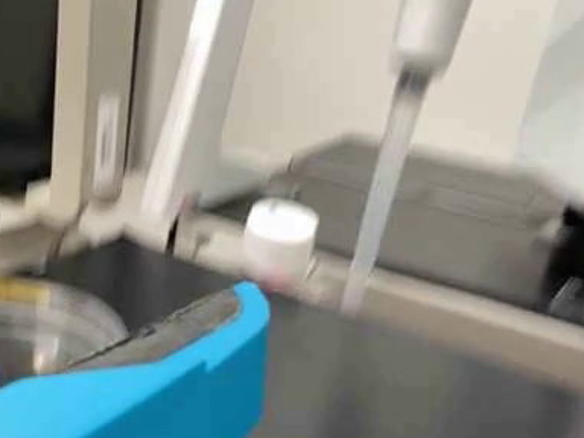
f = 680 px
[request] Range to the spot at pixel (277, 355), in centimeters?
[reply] The camera is 31.3 cm from the spot at pixel (277, 355).
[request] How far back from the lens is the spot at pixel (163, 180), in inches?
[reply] Looks like 16.6 in.
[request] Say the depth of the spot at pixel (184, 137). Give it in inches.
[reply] Roughly 16.7 in from the viewpoint.
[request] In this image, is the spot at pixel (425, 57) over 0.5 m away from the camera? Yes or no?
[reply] No
